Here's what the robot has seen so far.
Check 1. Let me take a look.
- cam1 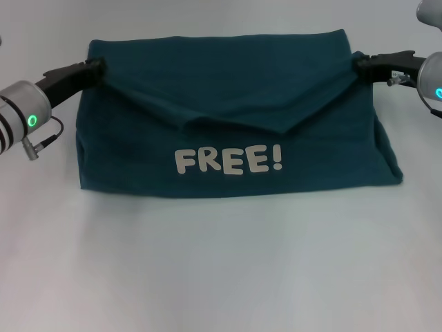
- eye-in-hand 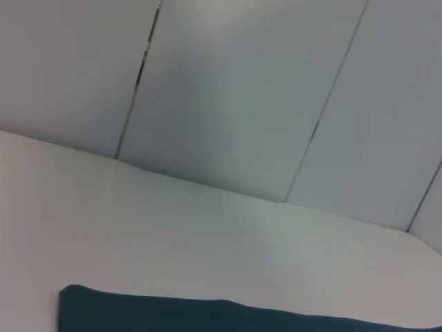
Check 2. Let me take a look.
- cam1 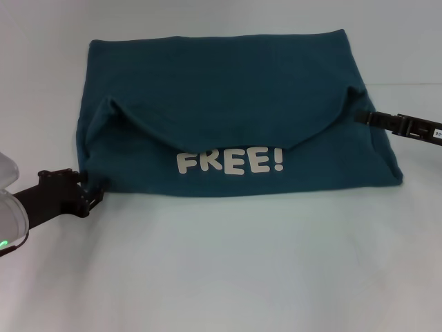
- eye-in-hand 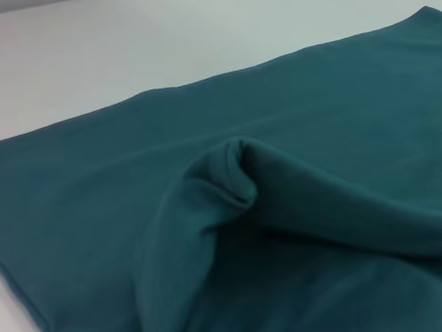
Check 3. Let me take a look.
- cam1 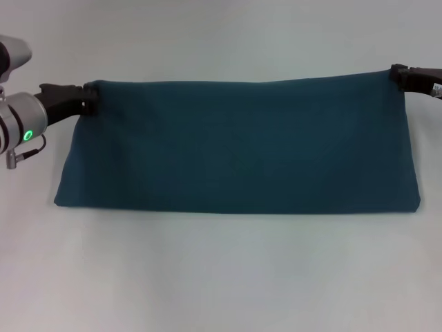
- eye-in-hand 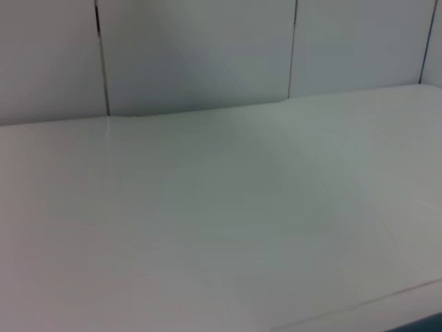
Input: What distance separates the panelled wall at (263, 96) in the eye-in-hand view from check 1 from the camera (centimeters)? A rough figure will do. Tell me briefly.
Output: 87 centimetres.
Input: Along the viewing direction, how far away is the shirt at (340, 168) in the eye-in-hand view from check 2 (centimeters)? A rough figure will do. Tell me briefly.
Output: Around 40 centimetres.
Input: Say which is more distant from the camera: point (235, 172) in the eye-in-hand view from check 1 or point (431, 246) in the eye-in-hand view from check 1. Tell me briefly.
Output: point (431, 246) in the eye-in-hand view from check 1
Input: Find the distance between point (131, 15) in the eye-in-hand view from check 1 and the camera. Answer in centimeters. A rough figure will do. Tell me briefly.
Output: Somewhere near 75 centimetres.
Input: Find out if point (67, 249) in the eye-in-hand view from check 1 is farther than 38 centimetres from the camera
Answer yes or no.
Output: yes
